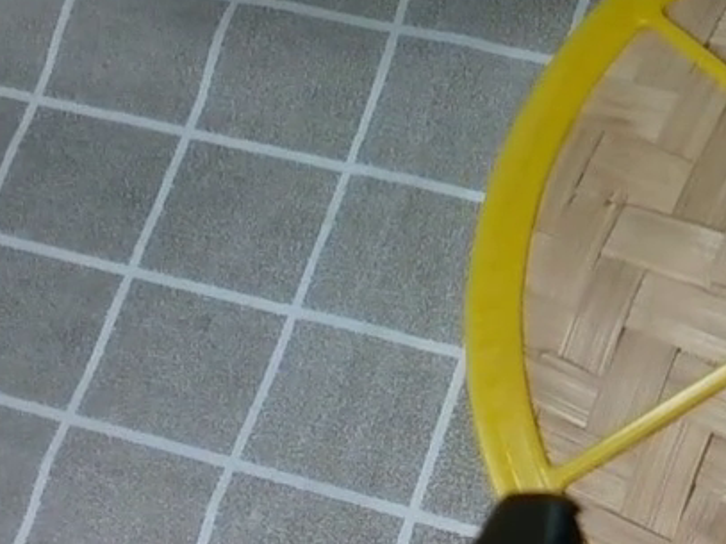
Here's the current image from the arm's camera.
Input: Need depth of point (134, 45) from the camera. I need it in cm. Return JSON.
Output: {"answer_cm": 47.8}
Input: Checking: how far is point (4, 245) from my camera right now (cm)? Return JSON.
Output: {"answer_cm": 47.3}
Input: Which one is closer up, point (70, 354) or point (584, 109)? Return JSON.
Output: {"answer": "point (584, 109)"}
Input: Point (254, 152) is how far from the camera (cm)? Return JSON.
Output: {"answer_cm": 45.2}
